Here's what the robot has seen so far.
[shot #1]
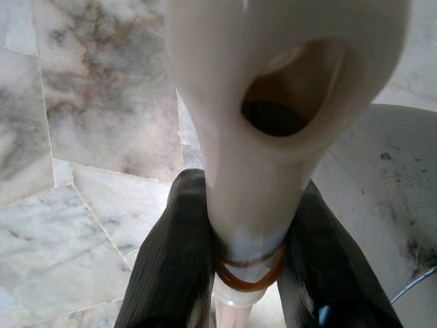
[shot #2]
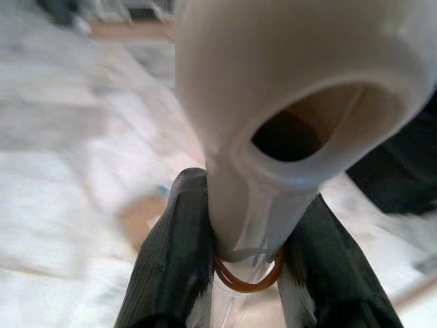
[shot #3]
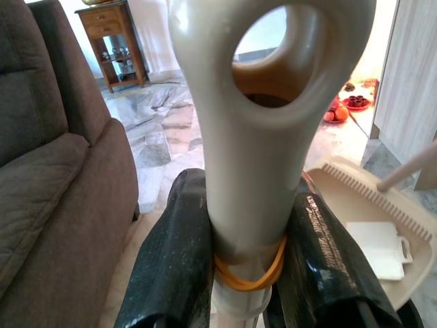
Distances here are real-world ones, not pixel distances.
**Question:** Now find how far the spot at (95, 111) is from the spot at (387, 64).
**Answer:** 1.199 m.

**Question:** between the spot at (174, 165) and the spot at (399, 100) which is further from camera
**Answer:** The spot at (174, 165).

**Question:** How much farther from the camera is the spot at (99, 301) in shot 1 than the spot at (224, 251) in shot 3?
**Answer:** 0.699 m.

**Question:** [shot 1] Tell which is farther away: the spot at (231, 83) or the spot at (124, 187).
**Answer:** The spot at (124, 187).

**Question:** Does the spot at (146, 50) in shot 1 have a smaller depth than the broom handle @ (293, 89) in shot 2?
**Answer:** No.

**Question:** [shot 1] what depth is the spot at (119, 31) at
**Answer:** 0.618 m.

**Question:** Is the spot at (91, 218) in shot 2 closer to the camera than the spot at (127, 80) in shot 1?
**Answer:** No.

